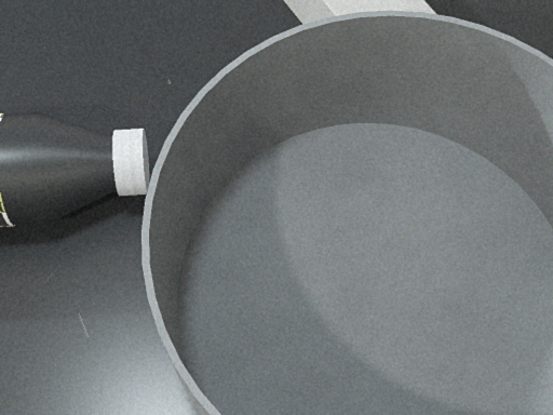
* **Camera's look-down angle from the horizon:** 66 degrees
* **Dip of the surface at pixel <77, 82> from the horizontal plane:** 0 degrees
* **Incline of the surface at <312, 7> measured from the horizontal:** 90 degrees
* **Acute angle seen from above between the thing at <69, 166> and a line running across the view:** 5 degrees
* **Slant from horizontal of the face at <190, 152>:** 88 degrees
